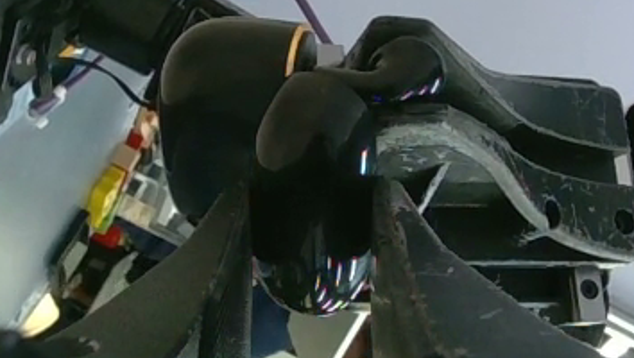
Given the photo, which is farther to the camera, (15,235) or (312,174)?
(15,235)

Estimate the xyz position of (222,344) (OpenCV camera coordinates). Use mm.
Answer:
(-10, 18, 88)

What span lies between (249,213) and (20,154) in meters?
0.50

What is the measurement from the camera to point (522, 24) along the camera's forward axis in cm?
77.9

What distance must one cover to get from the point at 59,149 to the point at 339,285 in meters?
0.60

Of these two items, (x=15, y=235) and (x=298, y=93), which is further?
(x=15, y=235)

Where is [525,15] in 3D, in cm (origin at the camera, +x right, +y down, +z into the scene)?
(21.2, -16.6, 77.2)

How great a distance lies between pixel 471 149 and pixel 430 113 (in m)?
0.02

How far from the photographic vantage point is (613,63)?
77.8 cm

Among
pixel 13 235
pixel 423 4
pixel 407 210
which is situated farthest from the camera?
pixel 423 4

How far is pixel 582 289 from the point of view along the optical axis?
9.60 inches

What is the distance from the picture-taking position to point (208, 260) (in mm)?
102

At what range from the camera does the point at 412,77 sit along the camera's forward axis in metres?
0.15

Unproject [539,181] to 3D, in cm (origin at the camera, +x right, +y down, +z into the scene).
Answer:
(5.9, 0.0, 20.5)

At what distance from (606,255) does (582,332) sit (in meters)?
0.04

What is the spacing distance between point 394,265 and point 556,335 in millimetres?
30

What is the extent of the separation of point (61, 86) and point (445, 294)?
1.767 feet

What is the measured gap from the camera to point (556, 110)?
22.3 cm

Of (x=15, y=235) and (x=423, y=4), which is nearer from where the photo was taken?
(x=15, y=235)

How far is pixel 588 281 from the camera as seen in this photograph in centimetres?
24.3

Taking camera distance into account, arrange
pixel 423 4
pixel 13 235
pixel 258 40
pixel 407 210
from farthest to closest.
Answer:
1. pixel 423 4
2. pixel 13 235
3. pixel 258 40
4. pixel 407 210

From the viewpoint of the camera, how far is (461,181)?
0.657 feet

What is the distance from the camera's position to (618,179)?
0.816 feet
